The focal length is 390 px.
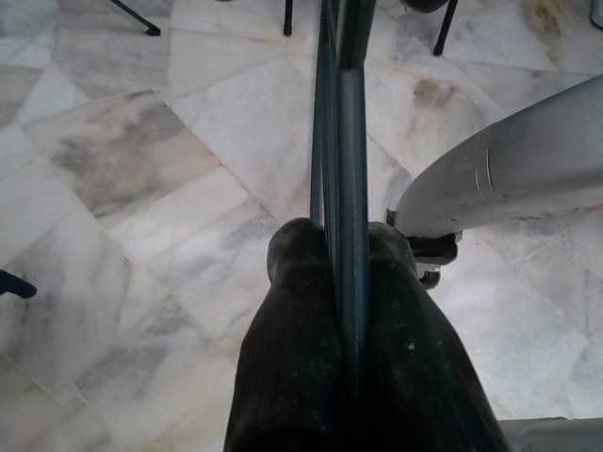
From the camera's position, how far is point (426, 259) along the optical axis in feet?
1.695

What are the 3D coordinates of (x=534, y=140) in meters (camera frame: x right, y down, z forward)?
(0.178, -0.068, 0.299)

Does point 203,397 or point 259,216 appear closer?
point 203,397

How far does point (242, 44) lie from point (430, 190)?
2.729 feet

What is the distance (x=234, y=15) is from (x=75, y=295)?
32.85 inches

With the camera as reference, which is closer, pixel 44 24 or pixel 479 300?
pixel 479 300

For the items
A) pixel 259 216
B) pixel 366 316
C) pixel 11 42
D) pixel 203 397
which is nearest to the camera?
pixel 366 316

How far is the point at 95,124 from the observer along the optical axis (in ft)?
3.145

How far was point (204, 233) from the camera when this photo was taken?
0.879 m

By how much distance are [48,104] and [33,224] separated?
32.2 centimetres

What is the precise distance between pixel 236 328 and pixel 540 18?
116.3 cm

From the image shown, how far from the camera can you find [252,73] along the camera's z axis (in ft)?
3.300

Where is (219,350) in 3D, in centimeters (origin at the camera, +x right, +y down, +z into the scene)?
(-18.7, 26.1, 80.7)

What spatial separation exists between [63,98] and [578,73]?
4.439ft

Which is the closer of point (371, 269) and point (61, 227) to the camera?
point (371, 269)

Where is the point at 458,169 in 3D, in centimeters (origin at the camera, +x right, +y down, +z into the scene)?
(14.4, -5.6, 36.5)

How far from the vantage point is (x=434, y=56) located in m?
1.029

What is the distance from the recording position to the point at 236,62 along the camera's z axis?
101.6 cm

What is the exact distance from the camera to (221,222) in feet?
2.911

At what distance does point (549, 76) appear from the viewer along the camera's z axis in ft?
3.312

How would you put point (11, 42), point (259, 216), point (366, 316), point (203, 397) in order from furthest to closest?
point (11, 42) → point (259, 216) → point (203, 397) → point (366, 316)

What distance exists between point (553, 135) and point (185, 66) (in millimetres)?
957

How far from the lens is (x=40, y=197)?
906mm
